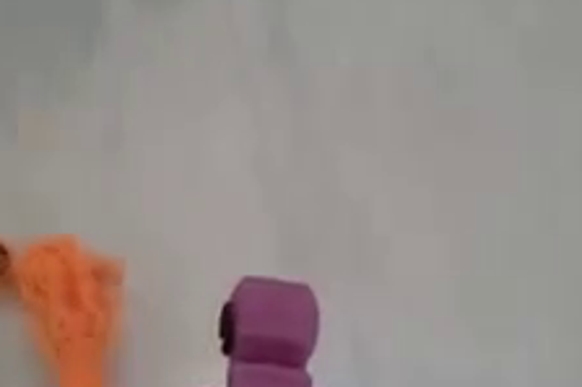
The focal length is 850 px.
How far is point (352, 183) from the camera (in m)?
0.218
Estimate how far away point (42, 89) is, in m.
0.217
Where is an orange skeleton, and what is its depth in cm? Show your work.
Pixel: (61, 276)
Opposite edges: (34, 330), (120, 269)
Span in the image = √((120 - 34)² + (330 - 269)²) = 105 px
Real span ≈ 2.5 cm
Distance = focal length × real span / span in the image = 850 × 2.5 / 105 = 20.2 cm
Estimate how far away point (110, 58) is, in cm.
22.2
